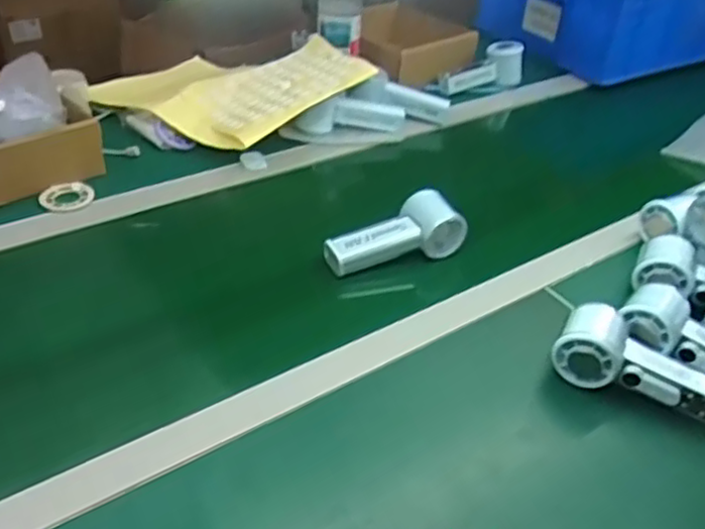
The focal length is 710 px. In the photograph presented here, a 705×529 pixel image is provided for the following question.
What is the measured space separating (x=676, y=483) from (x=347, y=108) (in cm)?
63.8

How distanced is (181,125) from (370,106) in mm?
267

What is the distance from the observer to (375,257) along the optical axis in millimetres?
750

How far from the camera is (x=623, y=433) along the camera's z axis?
64.3 centimetres

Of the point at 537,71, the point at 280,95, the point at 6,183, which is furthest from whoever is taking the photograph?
the point at 537,71

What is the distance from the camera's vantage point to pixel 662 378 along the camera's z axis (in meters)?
0.61

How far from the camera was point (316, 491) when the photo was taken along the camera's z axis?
0.52 m

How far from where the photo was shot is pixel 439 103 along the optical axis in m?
1.08

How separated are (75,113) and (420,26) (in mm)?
640

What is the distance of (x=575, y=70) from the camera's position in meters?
1.33

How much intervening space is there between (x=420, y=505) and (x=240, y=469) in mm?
139

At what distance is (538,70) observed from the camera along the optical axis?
1393mm

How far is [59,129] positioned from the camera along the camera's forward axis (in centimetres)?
81.5

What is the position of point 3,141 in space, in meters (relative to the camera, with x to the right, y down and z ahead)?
(-0.395, -0.139, 0.798)

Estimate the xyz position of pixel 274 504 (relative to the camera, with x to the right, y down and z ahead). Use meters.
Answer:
(-0.056, 0.172, 0.507)

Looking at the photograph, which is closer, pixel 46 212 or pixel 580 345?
pixel 580 345

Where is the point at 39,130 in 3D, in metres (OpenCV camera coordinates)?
(-0.347, -0.148, 0.784)

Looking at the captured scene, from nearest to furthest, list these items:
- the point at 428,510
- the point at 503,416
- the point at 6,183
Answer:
the point at 428,510, the point at 503,416, the point at 6,183

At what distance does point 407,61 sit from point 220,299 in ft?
1.72

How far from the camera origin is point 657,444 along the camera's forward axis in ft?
2.09

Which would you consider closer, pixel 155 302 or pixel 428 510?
pixel 428 510

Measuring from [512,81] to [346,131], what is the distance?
0.38 m
